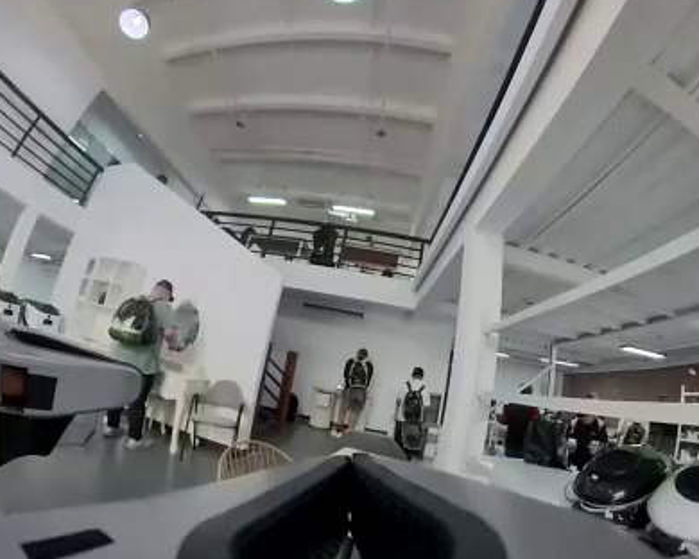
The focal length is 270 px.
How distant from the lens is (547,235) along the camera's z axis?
2130 mm

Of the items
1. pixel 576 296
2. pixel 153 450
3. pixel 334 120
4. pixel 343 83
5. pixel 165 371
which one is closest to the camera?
pixel 576 296

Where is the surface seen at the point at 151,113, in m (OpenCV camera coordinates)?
(-4.530, -4.001, 5.110)

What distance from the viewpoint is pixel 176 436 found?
208.5cm

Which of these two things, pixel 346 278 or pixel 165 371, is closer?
pixel 165 371

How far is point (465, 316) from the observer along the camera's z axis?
1793 millimetres

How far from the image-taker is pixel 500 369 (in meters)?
4.685

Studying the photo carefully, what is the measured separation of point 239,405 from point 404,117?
5477mm

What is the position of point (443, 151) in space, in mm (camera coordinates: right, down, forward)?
(1588, -2235, 4380)

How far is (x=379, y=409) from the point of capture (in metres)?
4.524

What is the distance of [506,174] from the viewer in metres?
1.475

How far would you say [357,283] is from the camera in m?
4.313

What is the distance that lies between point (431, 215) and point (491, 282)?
470.3 centimetres

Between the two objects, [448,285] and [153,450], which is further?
[448,285]

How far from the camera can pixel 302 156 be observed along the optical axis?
20.663ft

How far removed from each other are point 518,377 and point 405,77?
5.889m

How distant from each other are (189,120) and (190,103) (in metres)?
0.586

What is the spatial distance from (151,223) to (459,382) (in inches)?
156.74

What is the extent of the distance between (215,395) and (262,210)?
18.058 ft

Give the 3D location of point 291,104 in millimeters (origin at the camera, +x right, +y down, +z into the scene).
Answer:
(-1158, -3546, 5041)

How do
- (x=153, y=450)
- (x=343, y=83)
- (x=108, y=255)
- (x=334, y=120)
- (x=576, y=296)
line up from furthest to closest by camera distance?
(x=334, y=120)
(x=343, y=83)
(x=108, y=255)
(x=153, y=450)
(x=576, y=296)

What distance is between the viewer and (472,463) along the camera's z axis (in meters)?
1.291
